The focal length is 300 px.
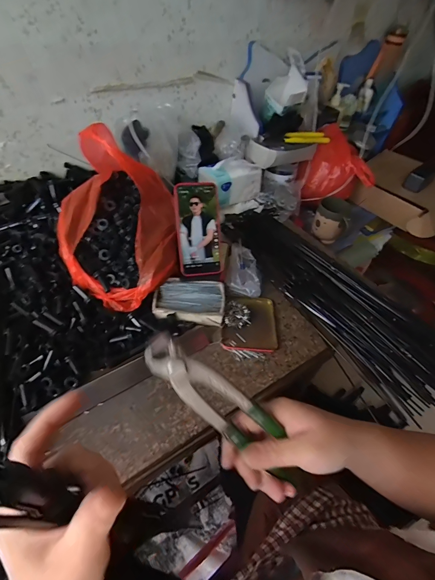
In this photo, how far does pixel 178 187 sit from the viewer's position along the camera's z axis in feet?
1.744

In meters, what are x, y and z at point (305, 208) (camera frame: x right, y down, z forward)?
(0.284, -0.263, 0.967)

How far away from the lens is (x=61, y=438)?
1.331ft

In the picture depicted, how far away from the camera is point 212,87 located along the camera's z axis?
802 millimetres

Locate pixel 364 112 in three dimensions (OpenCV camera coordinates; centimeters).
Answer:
(56.6, -68.2, 115.2)

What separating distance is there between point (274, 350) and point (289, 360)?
32 millimetres

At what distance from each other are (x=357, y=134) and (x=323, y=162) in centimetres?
43.0

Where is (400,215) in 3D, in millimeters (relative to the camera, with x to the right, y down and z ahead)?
(569, -232, 933)

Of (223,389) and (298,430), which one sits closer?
(223,389)

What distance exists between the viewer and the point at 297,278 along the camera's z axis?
615 millimetres

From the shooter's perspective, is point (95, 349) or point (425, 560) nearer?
point (425, 560)

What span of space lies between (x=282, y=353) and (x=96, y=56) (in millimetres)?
710

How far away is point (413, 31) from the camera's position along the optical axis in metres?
0.945

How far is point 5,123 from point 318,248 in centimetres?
73.7

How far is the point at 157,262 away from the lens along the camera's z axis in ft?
1.699

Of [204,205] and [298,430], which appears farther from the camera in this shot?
[204,205]

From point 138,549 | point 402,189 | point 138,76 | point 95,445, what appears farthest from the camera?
point 402,189

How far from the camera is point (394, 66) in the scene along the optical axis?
1026 millimetres

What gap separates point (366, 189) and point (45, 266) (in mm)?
886

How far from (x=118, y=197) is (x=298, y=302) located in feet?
1.332

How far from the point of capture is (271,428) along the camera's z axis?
0.245 meters

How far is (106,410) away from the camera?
0.444 m

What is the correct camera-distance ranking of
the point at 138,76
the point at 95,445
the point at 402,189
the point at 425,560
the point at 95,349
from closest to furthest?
the point at 425,560 < the point at 95,445 < the point at 95,349 < the point at 138,76 < the point at 402,189
